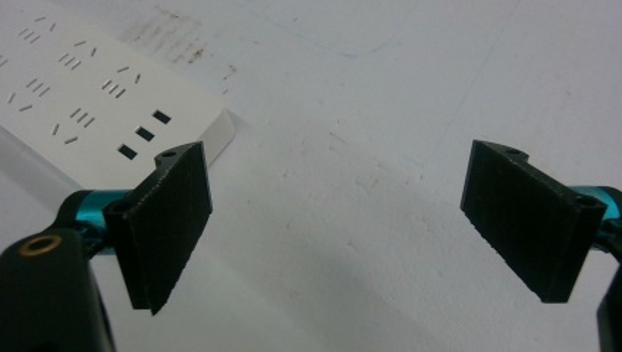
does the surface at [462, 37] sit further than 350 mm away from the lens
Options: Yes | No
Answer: No
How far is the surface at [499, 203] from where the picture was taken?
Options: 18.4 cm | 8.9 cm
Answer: 8.9 cm
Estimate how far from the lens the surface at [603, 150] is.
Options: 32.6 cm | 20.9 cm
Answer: 20.9 cm
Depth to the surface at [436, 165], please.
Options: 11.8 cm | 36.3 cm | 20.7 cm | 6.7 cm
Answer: 20.7 cm
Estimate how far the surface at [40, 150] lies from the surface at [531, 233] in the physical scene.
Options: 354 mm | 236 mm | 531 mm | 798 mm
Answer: 236 mm
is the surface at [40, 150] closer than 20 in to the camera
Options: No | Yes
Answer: Yes
